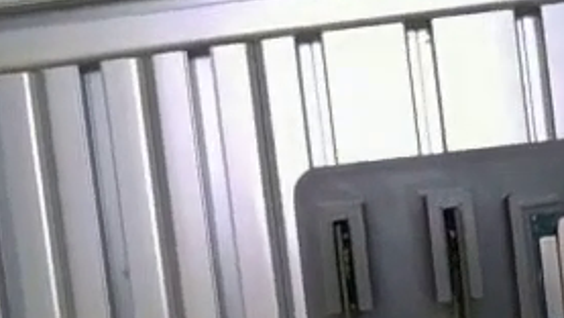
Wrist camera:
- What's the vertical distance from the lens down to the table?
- about 292mm
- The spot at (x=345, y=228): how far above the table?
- about 29mm
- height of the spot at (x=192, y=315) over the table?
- about 0mm
